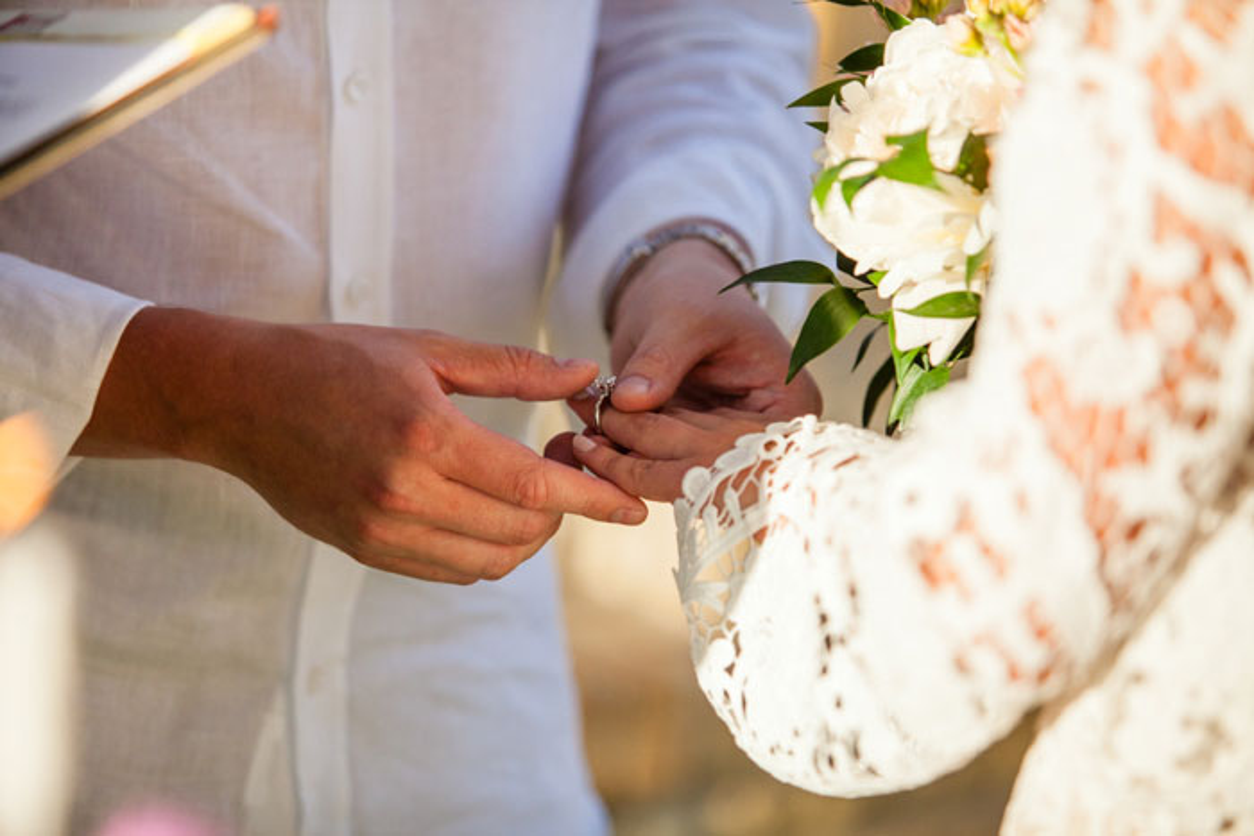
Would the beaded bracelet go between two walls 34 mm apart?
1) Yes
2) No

2) No

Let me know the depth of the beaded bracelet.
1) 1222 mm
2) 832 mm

2) 832 mm

